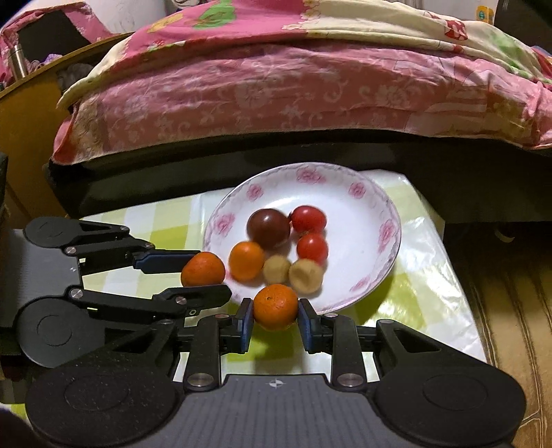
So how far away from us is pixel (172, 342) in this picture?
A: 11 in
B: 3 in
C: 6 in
B: 3 in
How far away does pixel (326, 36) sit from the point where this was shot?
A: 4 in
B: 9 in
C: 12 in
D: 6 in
B: 9 in
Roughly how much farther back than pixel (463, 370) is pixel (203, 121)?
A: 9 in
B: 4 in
A: 9 in
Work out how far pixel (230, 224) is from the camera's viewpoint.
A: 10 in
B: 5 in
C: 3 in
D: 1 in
A: 10 in
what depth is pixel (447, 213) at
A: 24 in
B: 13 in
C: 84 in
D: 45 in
B: 13 in
